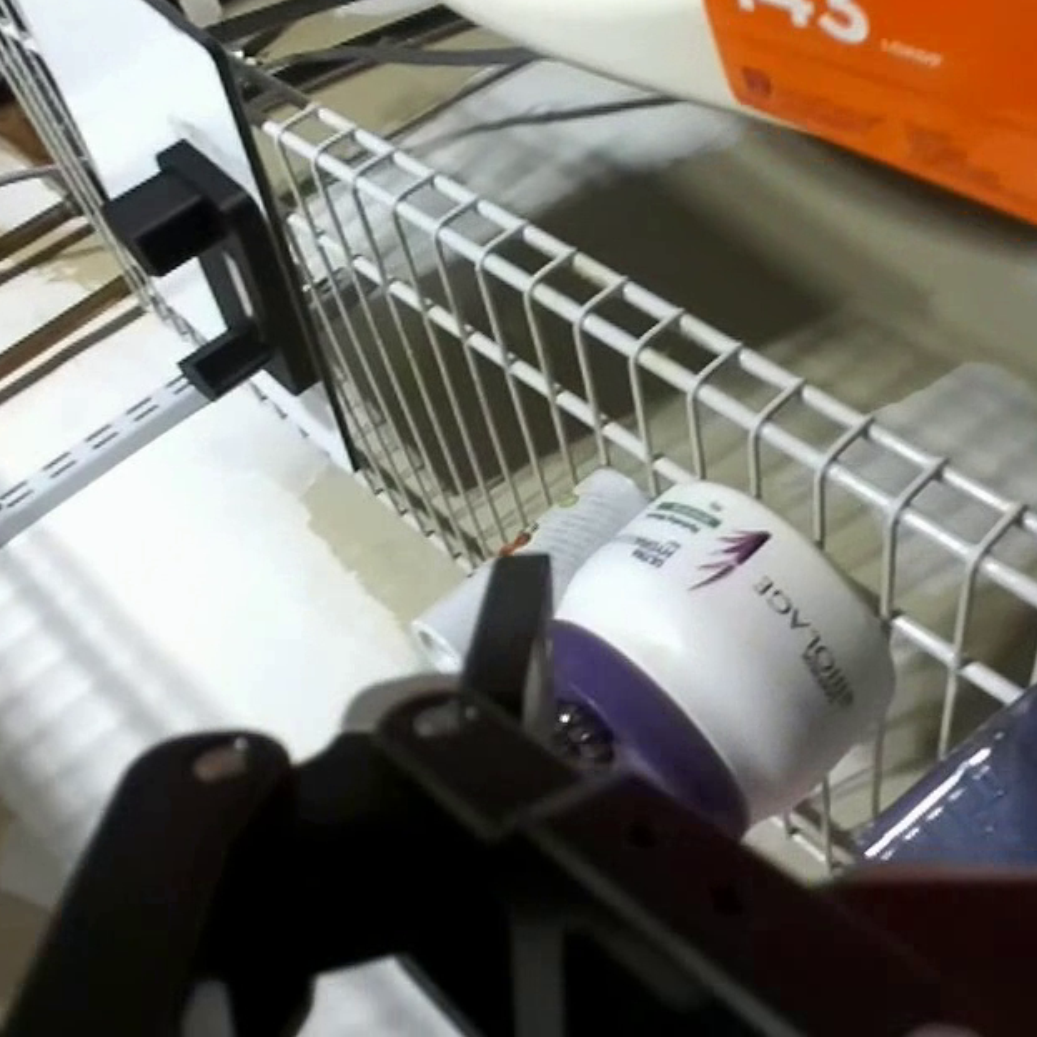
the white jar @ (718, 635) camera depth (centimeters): 35.3
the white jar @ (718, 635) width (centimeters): 9.6
